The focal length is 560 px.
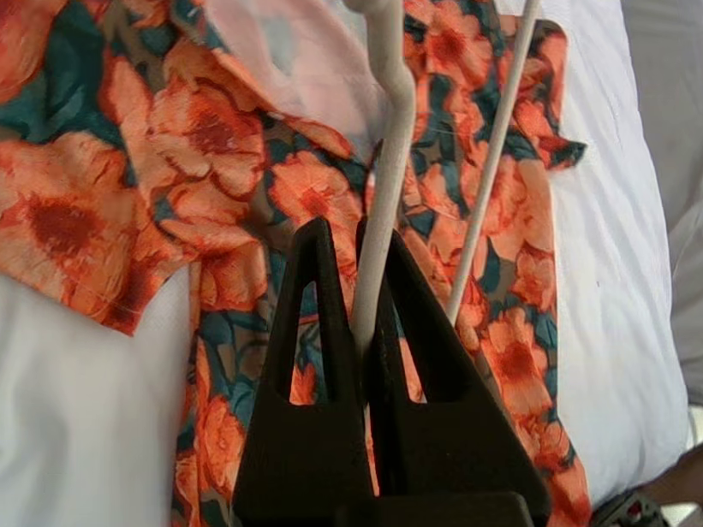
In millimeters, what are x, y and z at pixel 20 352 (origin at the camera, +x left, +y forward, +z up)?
(180, 285, -49)

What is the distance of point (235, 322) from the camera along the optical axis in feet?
1.18

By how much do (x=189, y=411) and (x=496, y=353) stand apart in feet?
1.06

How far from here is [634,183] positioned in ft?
2.58

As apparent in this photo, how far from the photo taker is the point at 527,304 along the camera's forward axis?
0.57 meters

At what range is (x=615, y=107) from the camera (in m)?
0.78

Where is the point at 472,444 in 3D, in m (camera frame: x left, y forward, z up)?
(-0.016, 0.078, -0.025)

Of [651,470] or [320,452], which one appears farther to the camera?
[651,470]

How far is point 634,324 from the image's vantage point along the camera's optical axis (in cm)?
73.2

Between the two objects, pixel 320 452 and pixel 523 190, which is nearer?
pixel 320 452

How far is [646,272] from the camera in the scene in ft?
2.53

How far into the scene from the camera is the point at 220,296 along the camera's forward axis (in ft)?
1.18

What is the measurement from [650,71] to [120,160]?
135.3 centimetres

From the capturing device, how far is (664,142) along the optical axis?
1.31 meters

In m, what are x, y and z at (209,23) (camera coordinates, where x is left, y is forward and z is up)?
(0.095, 0.361, 0.161)

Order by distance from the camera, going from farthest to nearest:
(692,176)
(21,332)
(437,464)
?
(692,176), (21,332), (437,464)

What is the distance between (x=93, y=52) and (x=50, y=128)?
54mm

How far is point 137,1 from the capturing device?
33.8 centimetres

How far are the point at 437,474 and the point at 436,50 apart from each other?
1.744 ft

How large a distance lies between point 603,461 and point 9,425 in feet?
2.00

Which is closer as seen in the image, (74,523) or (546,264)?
(74,523)

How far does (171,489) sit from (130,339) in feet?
0.31

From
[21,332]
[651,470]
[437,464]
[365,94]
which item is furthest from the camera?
[651,470]
